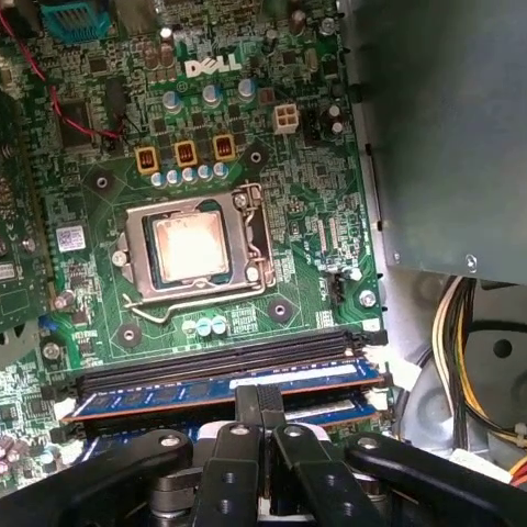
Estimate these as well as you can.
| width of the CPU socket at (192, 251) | 2.0 in. |
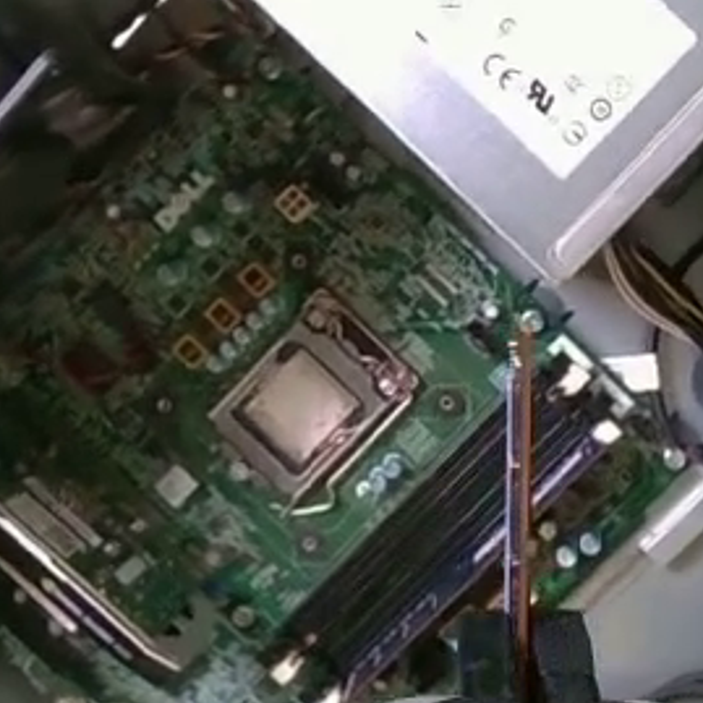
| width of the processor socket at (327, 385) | 2.6 in. |
